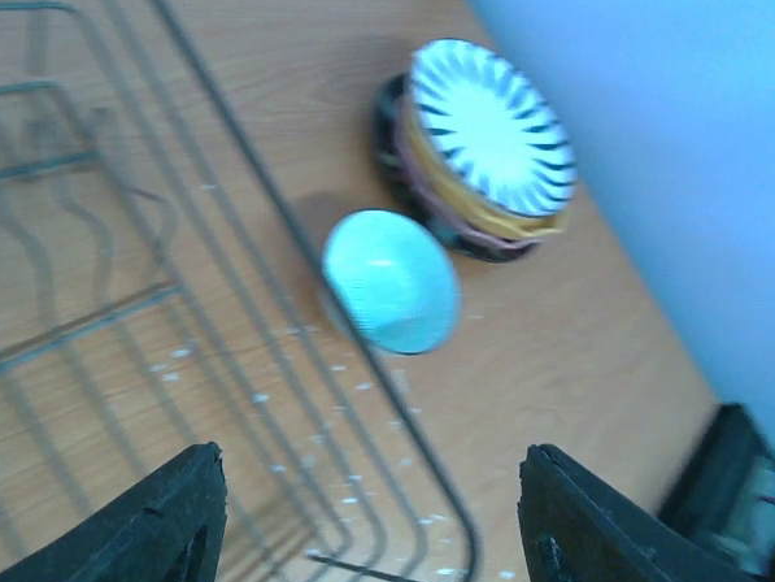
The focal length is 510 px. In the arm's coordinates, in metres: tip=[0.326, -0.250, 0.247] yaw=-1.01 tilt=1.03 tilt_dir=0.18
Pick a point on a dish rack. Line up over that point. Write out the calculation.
Dish rack: at (131, 328)
Where the gripper would land: (143, 530)
Gap right in the picture ≈ -0.030 m
Gap up in the picture ≈ 0.112 m
Picture right, in the arm's axes = (cos(yaw), sin(yaw)) = (cos(-1.01), sin(-1.01)) = (0.532, -0.847)
Picture up, in the arm's axes = (-sin(yaw), cos(yaw)) = (0.847, 0.532)
Move = gap right × picture right + gap up × picture up = -0.030 × (0.532, -0.847) + 0.112 × (0.847, 0.532) = (0.079, 0.085) m
Goal = tip + move = (0.326, -0.250) + (0.079, 0.085) = (0.405, -0.165) m
Length of the move = √(0.079² + 0.085²) = 0.116 m
Lined up to begin with (within 0.02 m)? 0.116 ≥ 0.02, so no
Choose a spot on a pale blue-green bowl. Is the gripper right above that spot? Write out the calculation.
Pale blue-green bowl: at (391, 274)
Where the gripper would land: (143, 530)
Gap right in the picture ≈ 0.146 m
Gap up in the picture ≈ 0.191 m
Picture right, in the arm's axes = (cos(yaw), sin(yaw)) = (cos(-1.01), sin(-1.01)) = (0.532, -0.847)
Picture up, in the arm's axes = (-sin(yaw), cos(yaw)) = (0.847, 0.532)
Move = gap right × picture right + gap up × picture up = 0.146 × (0.532, -0.847) + 0.191 × (0.847, 0.532) = (0.239, -0.022) m
Goal = tip + move = (0.326, -0.250) + (0.239, -0.022) = (0.565, -0.272) m
Length of the move = √(0.239² + (-0.022)²) = 0.240 m
Lined up (within 0.02 m)? 0.240 ≥ 0.02, so no
